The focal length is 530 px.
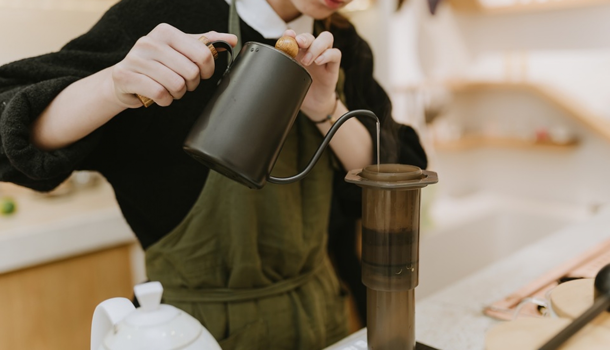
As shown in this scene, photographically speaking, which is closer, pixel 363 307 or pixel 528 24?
pixel 363 307

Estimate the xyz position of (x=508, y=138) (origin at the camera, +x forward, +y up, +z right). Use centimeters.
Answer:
(279, 19, 107)

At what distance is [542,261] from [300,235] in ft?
2.05

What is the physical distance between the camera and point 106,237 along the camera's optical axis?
1.54m

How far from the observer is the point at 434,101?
2.73 meters

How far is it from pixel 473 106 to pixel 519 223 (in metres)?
0.71

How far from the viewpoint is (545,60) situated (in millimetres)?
2693

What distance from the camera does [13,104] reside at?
2.44ft

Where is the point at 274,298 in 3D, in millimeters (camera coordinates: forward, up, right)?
(993, -229, -57)

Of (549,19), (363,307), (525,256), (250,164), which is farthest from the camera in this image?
(549,19)

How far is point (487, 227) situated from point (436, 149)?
49 centimetres

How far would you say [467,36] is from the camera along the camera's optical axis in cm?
296

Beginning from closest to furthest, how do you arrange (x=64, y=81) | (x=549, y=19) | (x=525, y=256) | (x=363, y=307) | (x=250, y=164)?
(x=250, y=164)
(x=64, y=81)
(x=525, y=256)
(x=363, y=307)
(x=549, y=19)

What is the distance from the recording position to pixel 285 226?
38.1 inches

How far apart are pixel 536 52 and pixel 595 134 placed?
0.50 metres

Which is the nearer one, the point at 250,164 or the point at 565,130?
the point at 250,164

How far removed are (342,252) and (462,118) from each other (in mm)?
1483

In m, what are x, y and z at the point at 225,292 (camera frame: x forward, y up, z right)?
(0.96, -0.21, -0.14)

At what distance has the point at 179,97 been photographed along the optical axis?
67 cm

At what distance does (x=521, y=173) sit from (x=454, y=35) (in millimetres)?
845

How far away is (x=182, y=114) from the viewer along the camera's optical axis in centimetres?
91

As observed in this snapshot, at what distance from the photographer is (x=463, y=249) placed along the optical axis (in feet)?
8.77

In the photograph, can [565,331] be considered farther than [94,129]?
No
